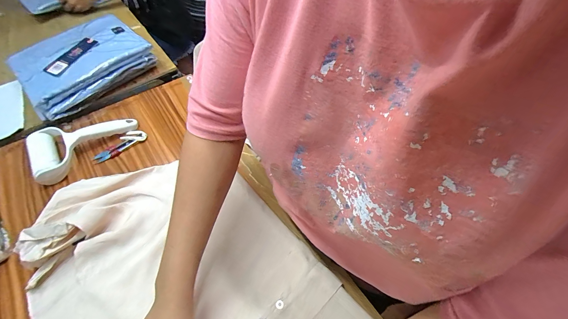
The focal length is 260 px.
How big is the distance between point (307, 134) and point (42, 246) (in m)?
0.44

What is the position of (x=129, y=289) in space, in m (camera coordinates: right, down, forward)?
(-0.228, 0.192, 0.386)

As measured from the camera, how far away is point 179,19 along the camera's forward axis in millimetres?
1203

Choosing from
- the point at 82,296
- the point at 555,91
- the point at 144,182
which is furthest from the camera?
the point at 144,182

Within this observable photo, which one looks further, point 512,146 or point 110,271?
point 110,271

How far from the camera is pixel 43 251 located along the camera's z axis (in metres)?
0.38

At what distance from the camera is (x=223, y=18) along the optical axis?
0.777 feet

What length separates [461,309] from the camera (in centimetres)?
21.2

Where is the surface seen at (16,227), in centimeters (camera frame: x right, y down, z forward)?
(-46.8, 11.8, 45.7)

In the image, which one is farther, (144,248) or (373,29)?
(144,248)

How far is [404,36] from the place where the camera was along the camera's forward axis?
14.4 centimetres

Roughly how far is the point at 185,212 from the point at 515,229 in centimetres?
29.8

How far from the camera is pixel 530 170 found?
12.1 centimetres

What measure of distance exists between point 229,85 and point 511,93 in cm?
22.9

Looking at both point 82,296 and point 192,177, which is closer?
point 192,177

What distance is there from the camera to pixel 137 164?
52.7cm

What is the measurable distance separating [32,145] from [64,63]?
193 mm

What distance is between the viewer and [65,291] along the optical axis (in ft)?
1.25

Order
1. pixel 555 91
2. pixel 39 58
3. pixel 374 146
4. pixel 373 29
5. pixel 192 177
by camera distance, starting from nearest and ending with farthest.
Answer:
pixel 555 91, pixel 373 29, pixel 374 146, pixel 192 177, pixel 39 58

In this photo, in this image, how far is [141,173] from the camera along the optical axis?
0.48m

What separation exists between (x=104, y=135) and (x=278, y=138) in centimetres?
47.8

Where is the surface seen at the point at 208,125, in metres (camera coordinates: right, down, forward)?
(-0.089, -0.040, 0.308)

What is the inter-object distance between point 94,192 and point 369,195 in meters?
0.46
